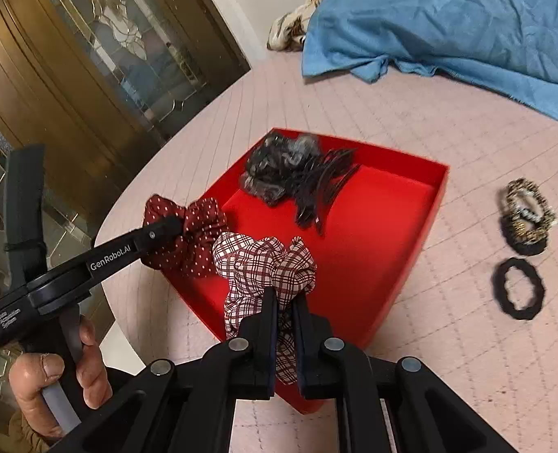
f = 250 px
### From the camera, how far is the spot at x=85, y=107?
62.0 cm

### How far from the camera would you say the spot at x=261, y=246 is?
13.4 cm

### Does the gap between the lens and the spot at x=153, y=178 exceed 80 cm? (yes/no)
no

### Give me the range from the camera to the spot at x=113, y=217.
49.7 cm

